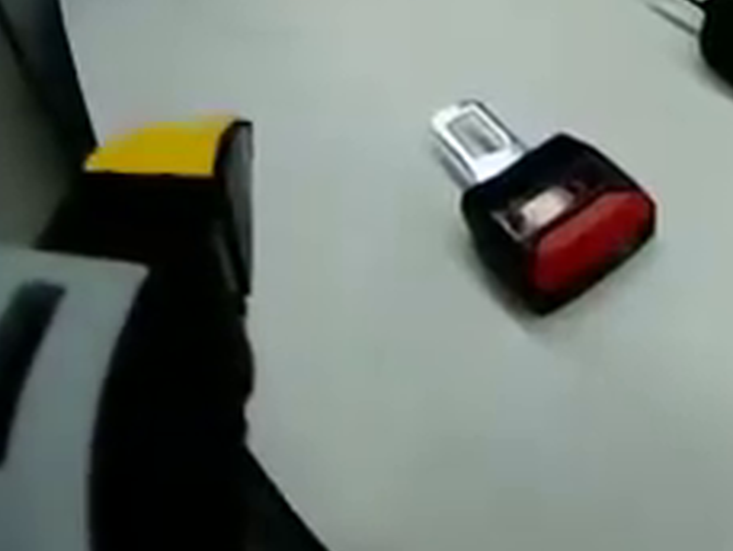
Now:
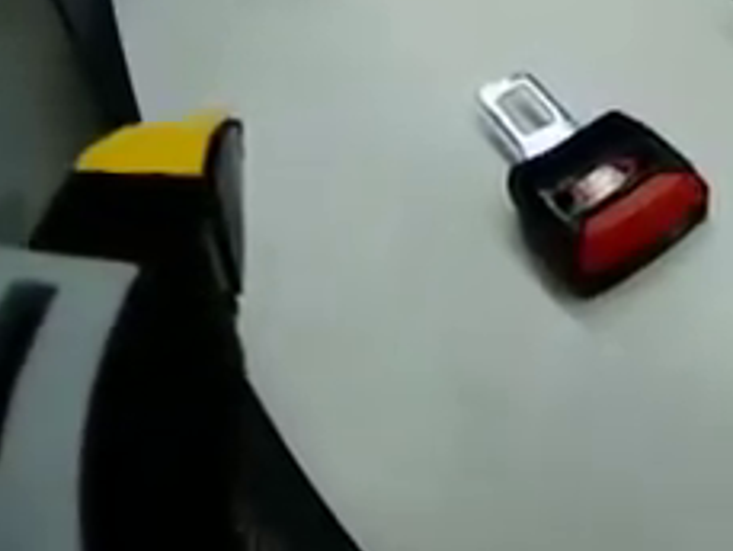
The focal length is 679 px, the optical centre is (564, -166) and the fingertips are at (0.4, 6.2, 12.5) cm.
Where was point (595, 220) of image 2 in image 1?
[547, 239]
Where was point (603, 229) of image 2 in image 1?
[555, 247]
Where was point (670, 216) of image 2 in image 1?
[620, 233]
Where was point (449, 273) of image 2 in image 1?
[408, 293]
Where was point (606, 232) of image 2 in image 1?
[558, 250]
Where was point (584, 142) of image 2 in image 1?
[533, 164]
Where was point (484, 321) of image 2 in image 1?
[443, 338]
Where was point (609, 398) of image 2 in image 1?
[569, 410]
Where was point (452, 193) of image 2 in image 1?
[408, 216]
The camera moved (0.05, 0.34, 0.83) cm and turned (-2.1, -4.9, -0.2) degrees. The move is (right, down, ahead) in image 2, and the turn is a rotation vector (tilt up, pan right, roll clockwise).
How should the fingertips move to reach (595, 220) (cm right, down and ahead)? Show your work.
Same point in image 1: (547, 239)
Lens distortion: too large to triangulate
Depth ≈ 16.6 cm
Right of the camera ≈ 0.9 cm
Down from the camera ≈ 10.7 cm
From the fingertips = (right, down, depth) - fingertips = (0.9, 10.7, 16.6) - (0.4, 6.2, 12.5) = (0.5, 4.5, 4.1) cm
Between the fingers? no
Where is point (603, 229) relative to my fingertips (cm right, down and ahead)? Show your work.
Same point in image 1: (555, 247)
Lens distortion: too large to triangulate
Depth ≈ 16.5 cm
Right of the camera ≈ 1.1 cm
Down from the camera ≈ 10.9 cm
From the fingertips = (right, down, depth) - fingertips = (1.1, 10.9, 16.5) - (0.4, 6.2, 12.5) = (0.7, 4.7, 4.0) cm
Between the fingers? no
